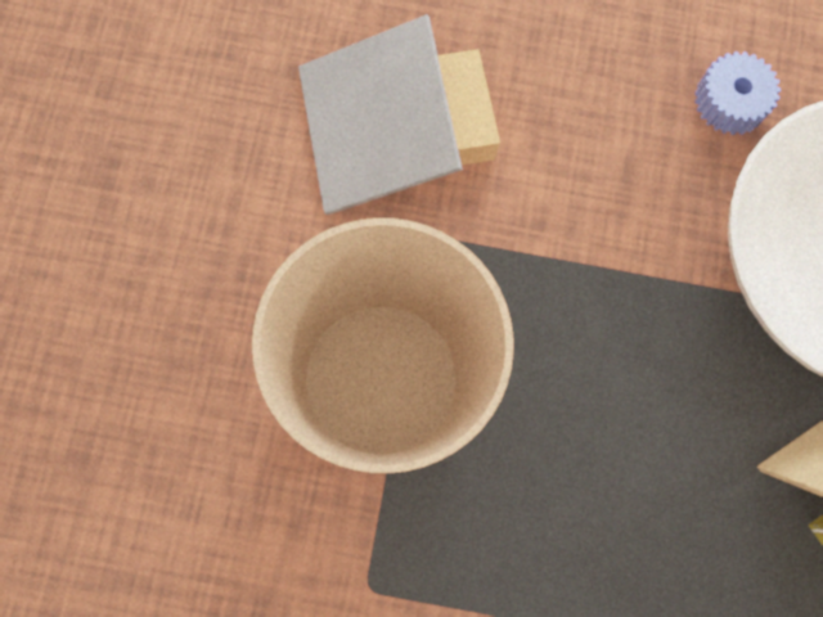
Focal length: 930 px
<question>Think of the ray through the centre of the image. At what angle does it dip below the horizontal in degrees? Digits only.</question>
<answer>75</answer>
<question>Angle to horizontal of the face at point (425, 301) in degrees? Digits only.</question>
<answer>81</answer>
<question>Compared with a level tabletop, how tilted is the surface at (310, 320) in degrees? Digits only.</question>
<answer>81</answer>
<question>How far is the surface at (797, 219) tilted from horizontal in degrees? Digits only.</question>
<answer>4</answer>
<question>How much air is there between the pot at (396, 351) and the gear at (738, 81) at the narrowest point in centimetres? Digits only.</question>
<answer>20</answer>
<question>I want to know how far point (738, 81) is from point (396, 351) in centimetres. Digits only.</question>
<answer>26</answer>
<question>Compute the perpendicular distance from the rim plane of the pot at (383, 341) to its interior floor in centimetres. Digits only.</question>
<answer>10</answer>
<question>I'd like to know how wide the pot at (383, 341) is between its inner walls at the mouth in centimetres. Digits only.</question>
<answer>11</answer>
